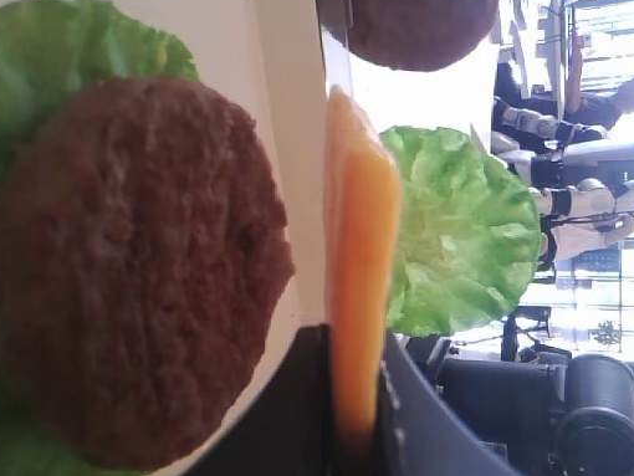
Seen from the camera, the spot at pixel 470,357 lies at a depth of 518mm.
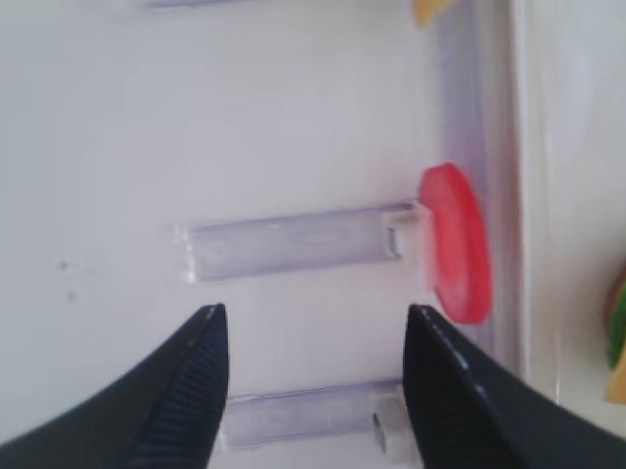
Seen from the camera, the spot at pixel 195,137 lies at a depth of 270mm.
